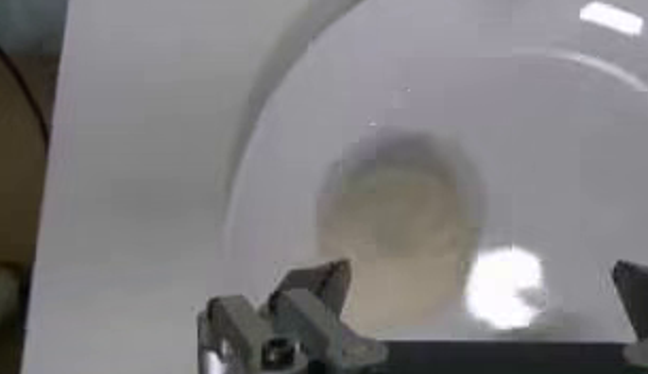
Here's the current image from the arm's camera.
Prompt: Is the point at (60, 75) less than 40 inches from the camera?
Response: Yep

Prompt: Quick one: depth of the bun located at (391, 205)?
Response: About 14.8 inches

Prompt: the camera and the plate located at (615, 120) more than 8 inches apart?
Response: Yep

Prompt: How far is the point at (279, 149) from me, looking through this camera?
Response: About 14.6 inches

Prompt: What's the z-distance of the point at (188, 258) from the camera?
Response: About 15.6 inches

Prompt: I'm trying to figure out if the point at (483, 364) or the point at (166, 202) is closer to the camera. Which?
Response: The point at (483, 364)

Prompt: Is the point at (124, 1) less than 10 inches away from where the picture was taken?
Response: Nope

